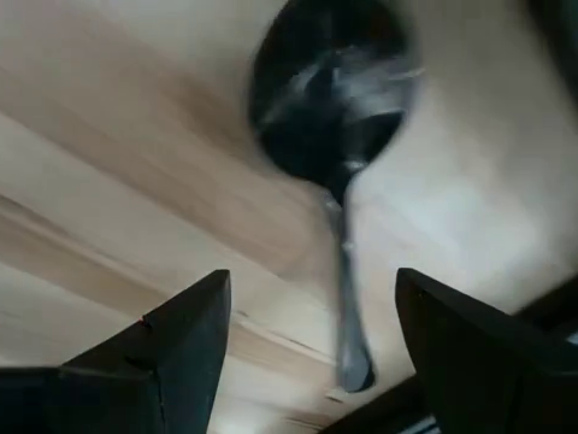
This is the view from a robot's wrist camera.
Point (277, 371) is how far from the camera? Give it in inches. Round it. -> About 7 in from the camera.
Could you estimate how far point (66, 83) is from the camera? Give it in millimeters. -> About 84 mm.
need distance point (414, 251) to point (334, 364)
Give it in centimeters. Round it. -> Estimated: 7 cm.
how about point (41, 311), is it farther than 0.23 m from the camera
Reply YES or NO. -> NO
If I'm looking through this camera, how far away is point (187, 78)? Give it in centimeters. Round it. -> Looks like 9 cm.
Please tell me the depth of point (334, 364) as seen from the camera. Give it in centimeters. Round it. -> Estimated at 18 cm.
